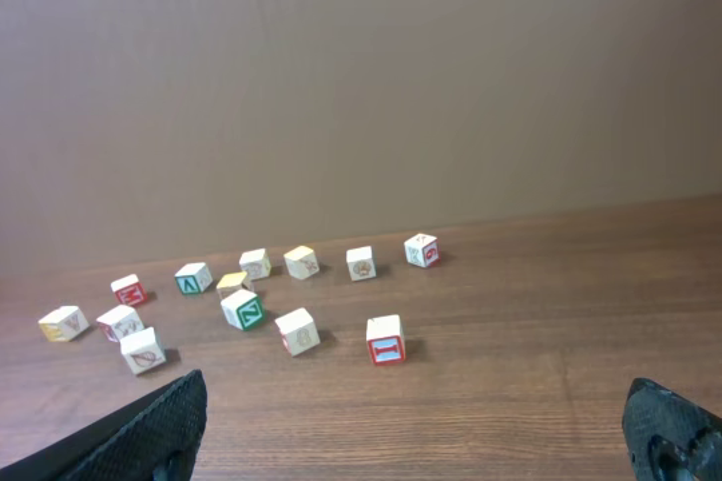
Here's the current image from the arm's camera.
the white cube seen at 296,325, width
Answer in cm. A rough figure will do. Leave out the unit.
3
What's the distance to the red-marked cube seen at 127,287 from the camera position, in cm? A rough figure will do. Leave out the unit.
56
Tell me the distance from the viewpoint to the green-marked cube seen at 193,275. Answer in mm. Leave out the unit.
556
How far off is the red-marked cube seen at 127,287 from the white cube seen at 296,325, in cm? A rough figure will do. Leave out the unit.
30
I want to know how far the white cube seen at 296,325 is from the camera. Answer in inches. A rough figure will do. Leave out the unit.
16
